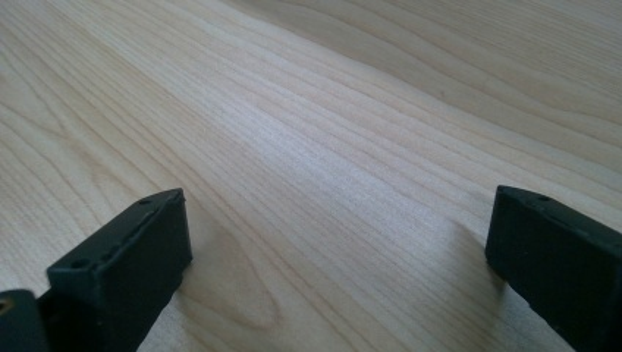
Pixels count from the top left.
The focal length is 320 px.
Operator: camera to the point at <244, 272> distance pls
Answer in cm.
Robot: 10 cm
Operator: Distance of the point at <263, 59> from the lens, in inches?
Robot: 5 in
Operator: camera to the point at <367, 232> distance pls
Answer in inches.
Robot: 4 in
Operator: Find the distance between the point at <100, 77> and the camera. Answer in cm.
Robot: 13 cm
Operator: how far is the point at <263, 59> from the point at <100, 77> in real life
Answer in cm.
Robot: 7 cm
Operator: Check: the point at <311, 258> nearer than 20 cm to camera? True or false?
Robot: true
